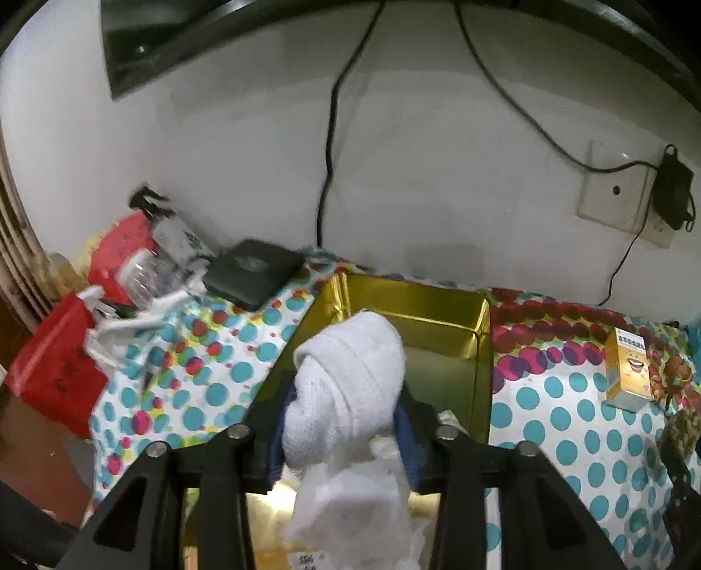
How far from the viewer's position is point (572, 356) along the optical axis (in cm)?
22.1

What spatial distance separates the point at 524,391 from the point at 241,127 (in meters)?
0.418

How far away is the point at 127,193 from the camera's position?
0.412 meters

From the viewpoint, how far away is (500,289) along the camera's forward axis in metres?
0.313

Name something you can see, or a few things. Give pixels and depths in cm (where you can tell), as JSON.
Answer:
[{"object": "white rolled sock", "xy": [349, 385], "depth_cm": 9.3}, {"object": "gold-lined tin box", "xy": [480, 350]}, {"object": "red bag", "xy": [58, 377]}, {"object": "dotted bench cloth", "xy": [572, 399], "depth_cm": 18.7}]

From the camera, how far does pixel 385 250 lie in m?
0.343

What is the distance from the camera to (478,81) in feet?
0.608

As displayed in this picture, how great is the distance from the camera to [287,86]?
0.241 m

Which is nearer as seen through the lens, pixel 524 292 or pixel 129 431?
pixel 129 431

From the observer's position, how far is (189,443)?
191mm

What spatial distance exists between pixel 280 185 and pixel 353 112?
0.133 m

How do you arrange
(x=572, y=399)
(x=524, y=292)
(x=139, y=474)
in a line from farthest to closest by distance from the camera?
(x=524, y=292) > (x=572, y=399) > (x=139, y=474)

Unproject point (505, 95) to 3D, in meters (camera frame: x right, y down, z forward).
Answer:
(0.143, -0.177, 0.183)

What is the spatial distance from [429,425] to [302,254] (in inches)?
12.50

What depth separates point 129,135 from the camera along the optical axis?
32.2cm

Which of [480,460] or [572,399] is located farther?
[572,399]

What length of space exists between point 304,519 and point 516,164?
0.318 meters

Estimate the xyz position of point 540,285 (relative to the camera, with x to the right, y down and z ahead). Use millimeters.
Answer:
(238, -3, 291)
